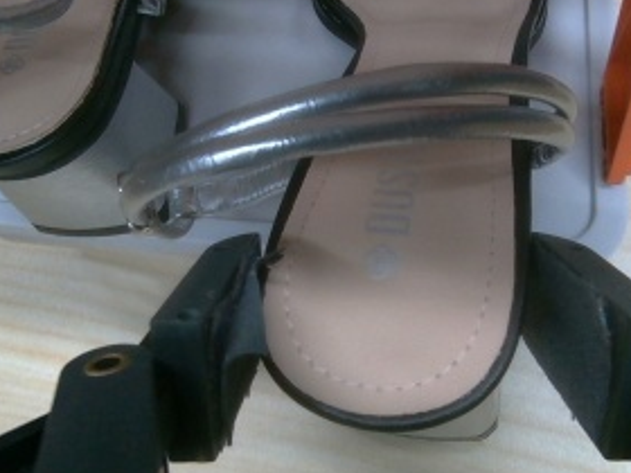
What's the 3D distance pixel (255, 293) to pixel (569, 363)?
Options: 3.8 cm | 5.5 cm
5.5 cm
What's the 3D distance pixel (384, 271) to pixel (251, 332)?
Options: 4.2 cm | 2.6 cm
2.6 cm
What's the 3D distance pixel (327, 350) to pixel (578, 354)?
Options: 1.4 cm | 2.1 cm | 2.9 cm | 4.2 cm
4.2 cm
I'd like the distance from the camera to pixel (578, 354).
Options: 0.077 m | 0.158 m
0.077 m
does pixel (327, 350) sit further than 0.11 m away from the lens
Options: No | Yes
No
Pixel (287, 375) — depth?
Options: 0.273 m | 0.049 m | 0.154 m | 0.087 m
0.087 m
